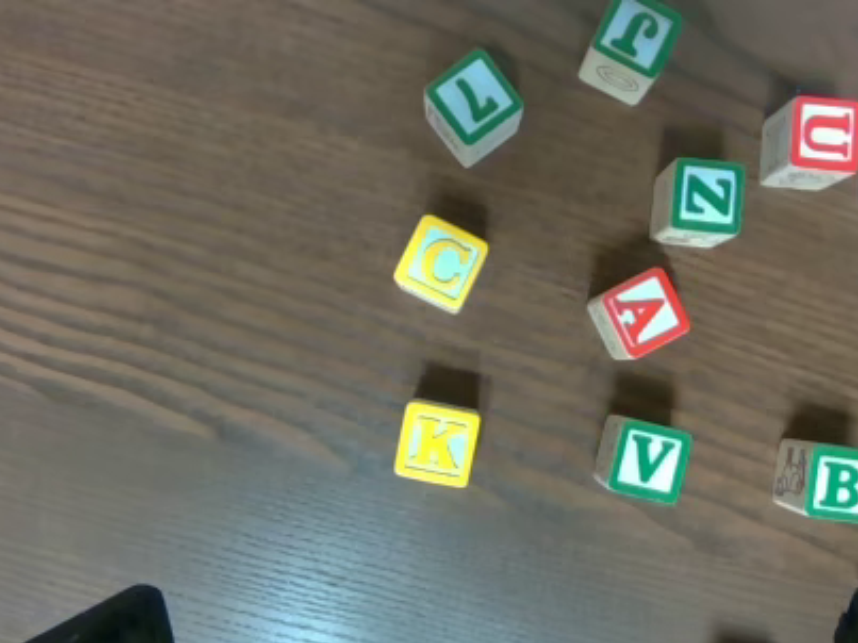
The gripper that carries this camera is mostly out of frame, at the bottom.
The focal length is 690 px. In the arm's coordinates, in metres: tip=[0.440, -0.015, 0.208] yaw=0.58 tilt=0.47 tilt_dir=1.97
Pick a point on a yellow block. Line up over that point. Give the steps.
Yellow block: pixel (443, 254)
Where the gripper would land: (454, 472)
Error right in the image ~ -0.005 m
Error up in the image ~ 0.087 m
Image right, in the arm's axes = (cos(yaw), sin(yaw)) = (cos(0.58), sin(0.58)) = (0.836, 0.548)
Image up, in the arm's axes = (-sin(yaw), cos(yaw)) = (-0.548, 0.836)
Move = error right * image right + error up * image up = -0.005 * (0.836, 0.548) + 0.087 * (-0.548, 0.836) = (-0.052, 0.070) m
Target = tip + move = (0.440, -0.015) + (-0.052, 0.070) = (0.388, 0.055) m
Distance to move = sqrt((-0.052)**2 + 0.070**2) = 0.087 m
Lined up already (within 0.02 m)? 0.087 >= 0.02, so no
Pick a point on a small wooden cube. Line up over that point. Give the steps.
Small wooden cube: pixel (473, 103)
Where the gripper would land: (454, 472)
Error right in the image ~ 0.007 m
Error up in the image ~ 0.147 m
Image right, in the arm's axes = (cos(yaw), sin(yaw)) = (cos(0.58), sin(0.58)) = (0.836, 0.548)
Image up, in the arm's axes = (-sin(yaw), cos(yaw)) = (-0.548, 0.836)
Move = error right * image right + error up * image up = 0.007 * (0.836, 0.548) + 0.147 * (-0.548, 0.836) = (-0.075, 0.127) m
Target = tip + move = (0.440, -0.015) + (-0.075, 0.127) = (0.365, 0.112) m
Distance to move = sqrt((-0.075)**2 + 0.127**2) = 0.147 m
Lined up already (within 0.02 m)? 0.147 >= 0.02, so no
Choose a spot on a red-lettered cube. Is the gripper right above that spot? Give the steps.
Red-lettered cube: pixel (814, 128)
Where the gripper would land: (454, 472)
Error right in the image ~ 0.148 m
Error up in the image ~ 0.142 m
Image right, in the arm's axes = (cos(yaw), sin(yaw)) = (cos(0.58), sin(0.58)) = (0.836, 0.548)
Image up, in the arm's axes = (-sin(yaw), cos(yaw)) = (-0.548, 0.836)
Move = error right * image right + error up * image up = 0.148 * (0.836, 0.548) + 0.142 * (-0.548, 0.836) = (0.046, 0.200) m
Target = tip + move = (0.440, -0.015) + (0.046, 0.200) = (0.486, 0.185) m
Distance to move = sqrt(0.046**2 + 0.200**2) = 0.205 m
Lined up (within 0.02 m)? 0.205 >= 0.02, so no
